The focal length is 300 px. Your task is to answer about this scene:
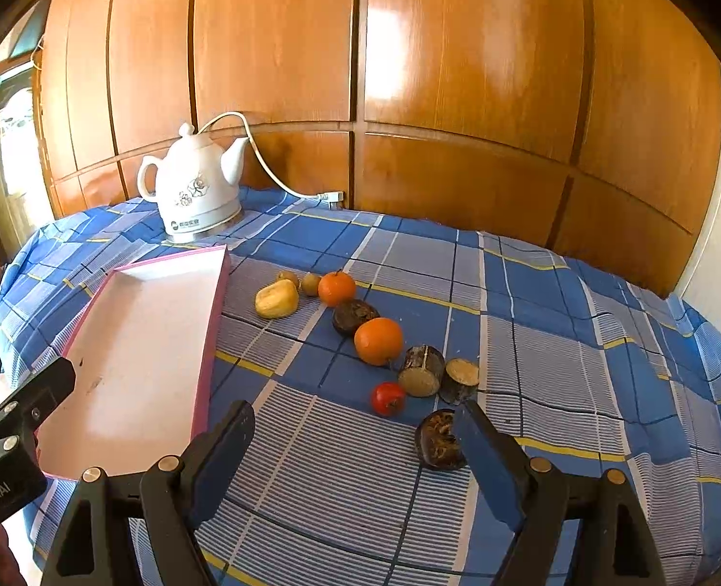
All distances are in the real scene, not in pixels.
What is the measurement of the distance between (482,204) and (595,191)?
0.226 m

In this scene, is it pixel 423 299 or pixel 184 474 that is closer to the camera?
pixel 184 474

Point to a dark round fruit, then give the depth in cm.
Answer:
[353, 316], 27.5 cm

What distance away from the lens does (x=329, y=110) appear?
458mm

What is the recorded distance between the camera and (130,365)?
22.2cm

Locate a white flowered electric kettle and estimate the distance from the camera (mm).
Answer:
(197, 192), 396 mm

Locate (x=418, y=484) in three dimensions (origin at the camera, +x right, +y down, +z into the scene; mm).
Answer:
(40, 128, 168)

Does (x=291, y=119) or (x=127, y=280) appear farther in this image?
(x=291, y=119)

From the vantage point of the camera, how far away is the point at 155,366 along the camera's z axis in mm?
226

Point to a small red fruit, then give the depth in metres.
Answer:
(388,399), 0.205 metres

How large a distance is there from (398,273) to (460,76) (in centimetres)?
34.4

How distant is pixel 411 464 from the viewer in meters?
0.181

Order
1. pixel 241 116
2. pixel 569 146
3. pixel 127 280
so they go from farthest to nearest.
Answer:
pixel 241 116
pixel 569 146
pixel 127 280

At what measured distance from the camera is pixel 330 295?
0.298 metres

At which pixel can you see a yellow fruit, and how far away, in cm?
[277, 299], 28.6 cm

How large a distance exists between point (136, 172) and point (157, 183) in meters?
0.434

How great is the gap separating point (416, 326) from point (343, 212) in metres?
0.295

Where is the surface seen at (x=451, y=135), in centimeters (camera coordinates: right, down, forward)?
(15.2, -26.6, 43.3)

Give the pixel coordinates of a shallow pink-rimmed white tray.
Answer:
(215,311)

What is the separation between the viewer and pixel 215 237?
439mm

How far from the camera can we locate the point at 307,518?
0.474ft

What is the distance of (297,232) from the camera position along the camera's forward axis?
44.4cm
